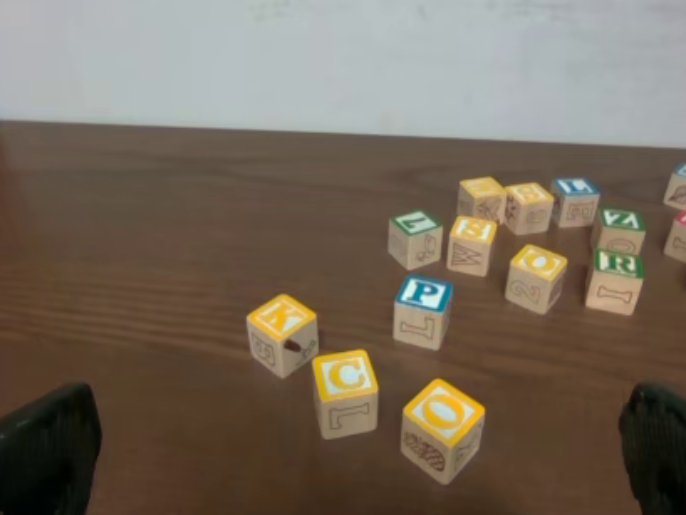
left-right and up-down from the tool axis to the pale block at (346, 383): 4 millimetres left and 122 millimetres down
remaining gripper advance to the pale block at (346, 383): 140 millimetres
